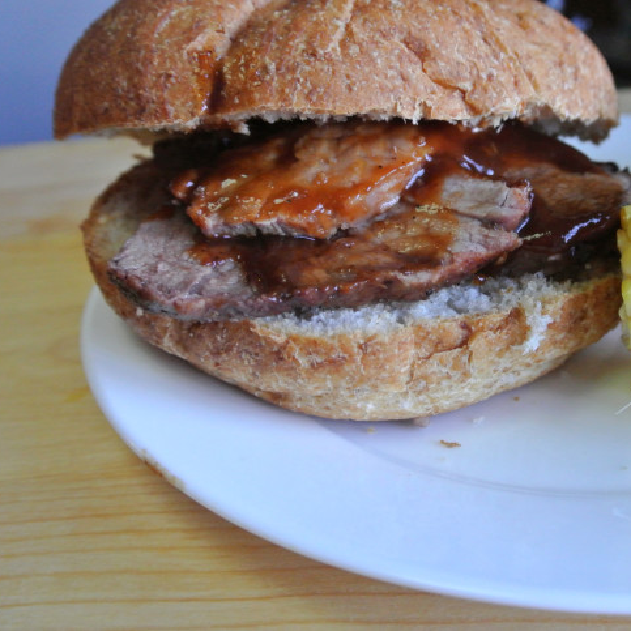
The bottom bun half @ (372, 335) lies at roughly 0.232 meters from the camera.
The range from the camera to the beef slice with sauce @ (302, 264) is 0.236 meters.
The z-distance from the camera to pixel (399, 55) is 0.235 meters.
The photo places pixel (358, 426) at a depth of 0.247 meters.
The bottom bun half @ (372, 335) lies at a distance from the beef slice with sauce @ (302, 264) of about 0.021 meters.
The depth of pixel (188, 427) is 0.233 meters.
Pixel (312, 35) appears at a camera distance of 0.233 meters.
